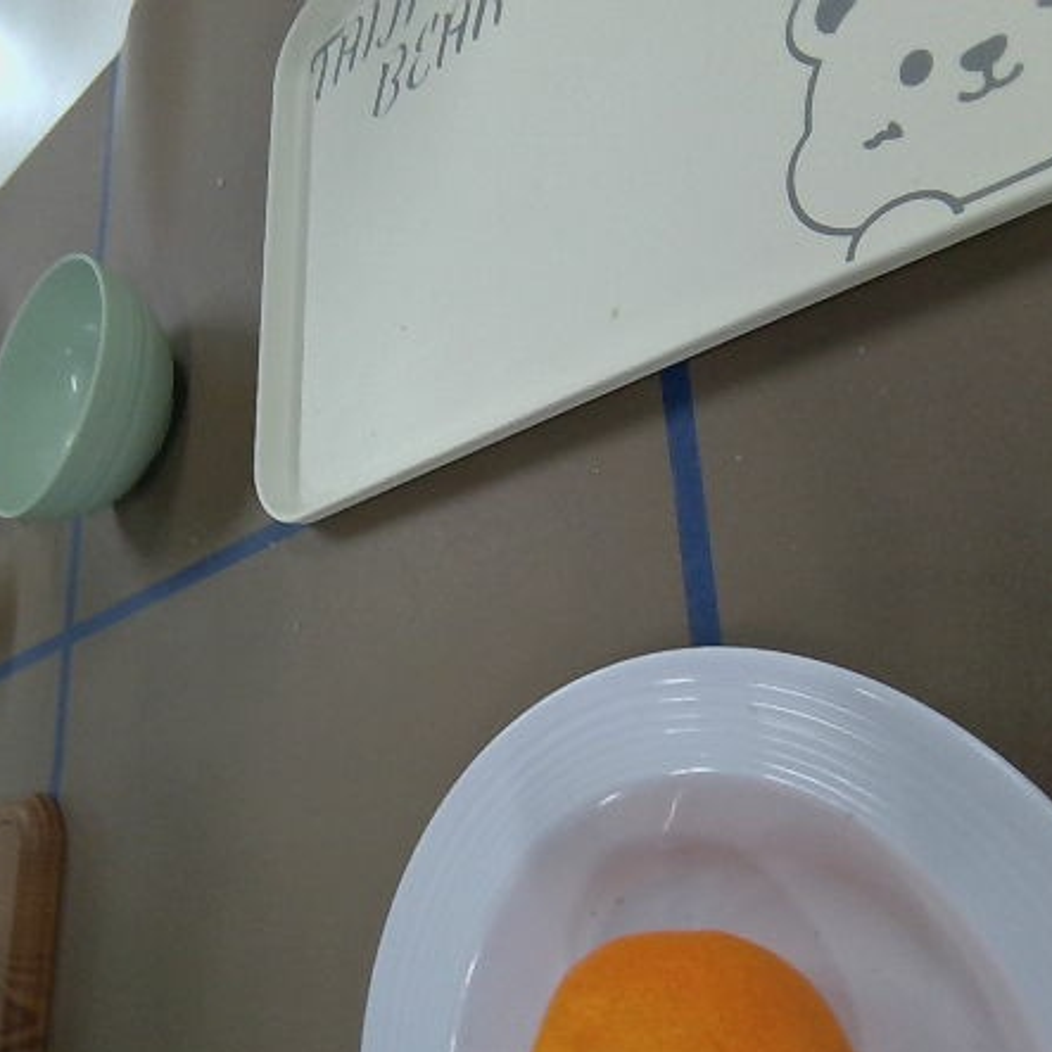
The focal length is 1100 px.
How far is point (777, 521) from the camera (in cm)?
29.8
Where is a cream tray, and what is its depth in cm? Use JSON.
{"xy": [585, 214], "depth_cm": 37.2}
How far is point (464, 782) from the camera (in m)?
0.308
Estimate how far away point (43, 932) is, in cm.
52.5
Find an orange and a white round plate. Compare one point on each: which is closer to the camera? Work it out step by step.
Orange: pixel (696, 1041), depth ≈ 22.0 cm
White round plate: pixel (464, 903), depth ≈ 30.4 cm
Compare the depths: 22.0 < 30.4
Answer: orange
